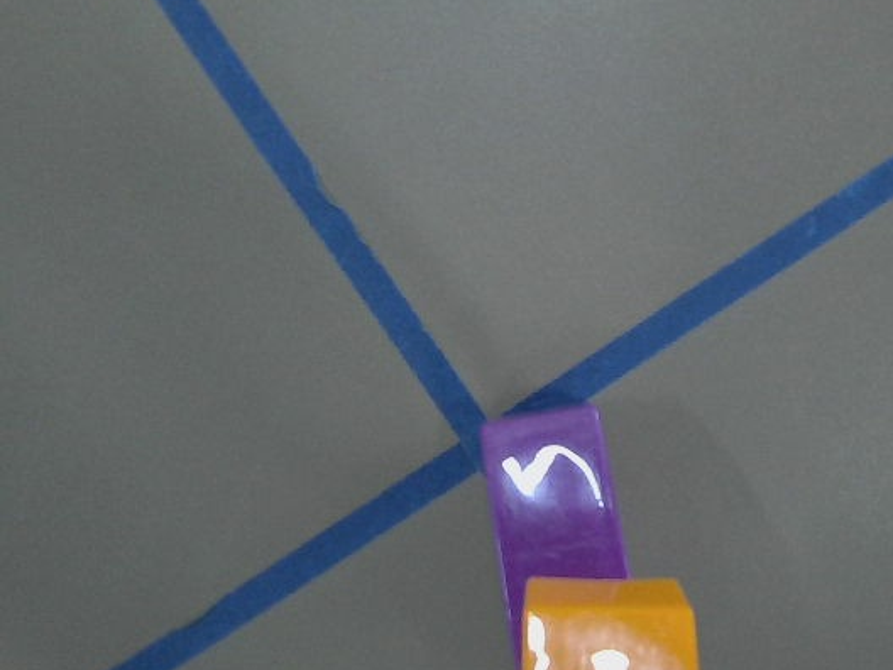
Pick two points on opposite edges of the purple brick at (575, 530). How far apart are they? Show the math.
True size ~ 3.0 cm
Opposite edges: (497, 543), (619, 523)
Apparent size = sqrt((619 - 497)**2 + (543 - 523)**2) = 124 px
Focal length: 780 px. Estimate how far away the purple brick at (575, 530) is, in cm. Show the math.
Distance from the camera = focal length * true size / apparent size = 780 * 3.0 / 124 = 18.9 cm
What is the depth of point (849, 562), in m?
0.219
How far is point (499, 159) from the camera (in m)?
0.217
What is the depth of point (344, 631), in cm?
22.1
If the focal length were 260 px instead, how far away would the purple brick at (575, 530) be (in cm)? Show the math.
Distance from the camera = focal length * true size / apparent size = 260 * 3.0 / 124 = 6.3 cm
